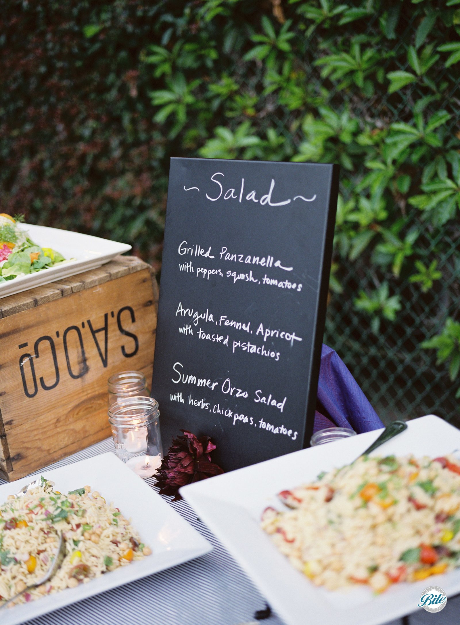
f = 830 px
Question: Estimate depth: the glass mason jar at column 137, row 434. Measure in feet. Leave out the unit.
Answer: 4.3

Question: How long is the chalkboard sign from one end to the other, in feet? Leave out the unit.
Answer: 1.5

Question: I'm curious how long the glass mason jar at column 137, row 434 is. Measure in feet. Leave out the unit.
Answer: 0.4

